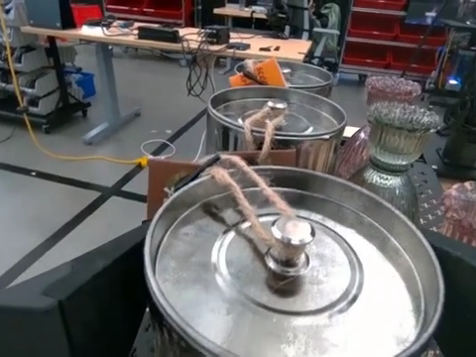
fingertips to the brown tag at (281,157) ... 4.8 centimetres.
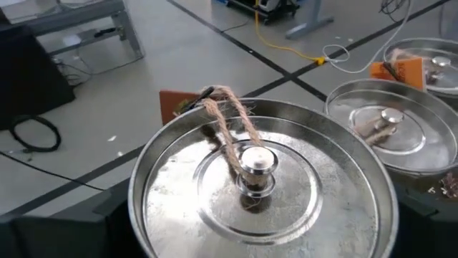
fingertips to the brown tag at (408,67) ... 13.0 centimetres.
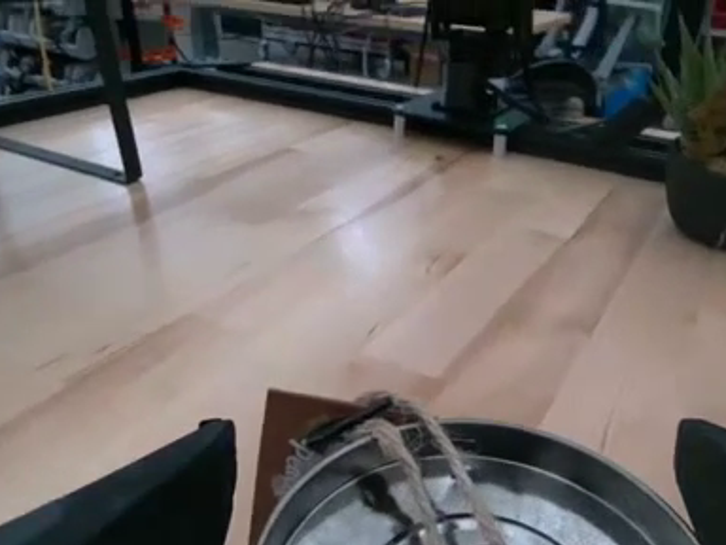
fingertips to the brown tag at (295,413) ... 3.6 centimetres.
